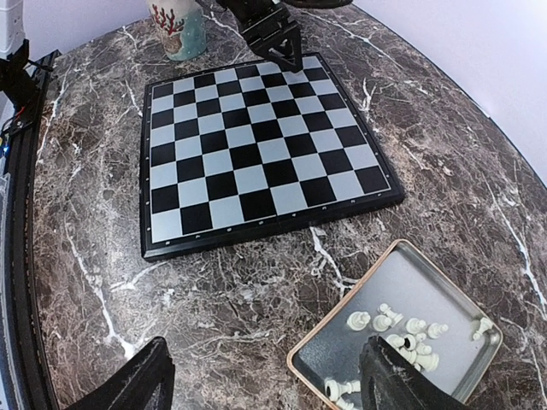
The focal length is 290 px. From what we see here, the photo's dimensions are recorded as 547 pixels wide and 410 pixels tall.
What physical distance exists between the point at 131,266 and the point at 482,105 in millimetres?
595

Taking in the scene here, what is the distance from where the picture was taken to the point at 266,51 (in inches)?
13.00

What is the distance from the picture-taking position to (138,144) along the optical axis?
363 mm

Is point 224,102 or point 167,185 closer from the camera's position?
point 167,185

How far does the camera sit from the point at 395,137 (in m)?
0.35

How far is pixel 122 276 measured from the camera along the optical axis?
0.28m

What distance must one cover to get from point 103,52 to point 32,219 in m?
0.40

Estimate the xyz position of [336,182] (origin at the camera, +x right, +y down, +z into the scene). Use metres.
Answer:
(0.075, -0.025, 0.305)

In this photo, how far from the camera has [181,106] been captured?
374 millimetres

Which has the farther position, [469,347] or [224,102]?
[224,102]

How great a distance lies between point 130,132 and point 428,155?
40.7cm

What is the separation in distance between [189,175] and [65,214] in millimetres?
179

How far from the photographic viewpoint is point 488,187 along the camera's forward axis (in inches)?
12.30

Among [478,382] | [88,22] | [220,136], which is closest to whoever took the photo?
[478,382]

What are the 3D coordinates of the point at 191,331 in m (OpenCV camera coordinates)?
(-0.070, 0.118, 0.251)

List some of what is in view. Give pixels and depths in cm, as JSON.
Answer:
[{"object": "grey tray", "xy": [402, 290], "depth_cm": 25.9}]

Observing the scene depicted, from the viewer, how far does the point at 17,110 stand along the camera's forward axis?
41.5 cm

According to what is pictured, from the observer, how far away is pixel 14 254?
0.29 meters
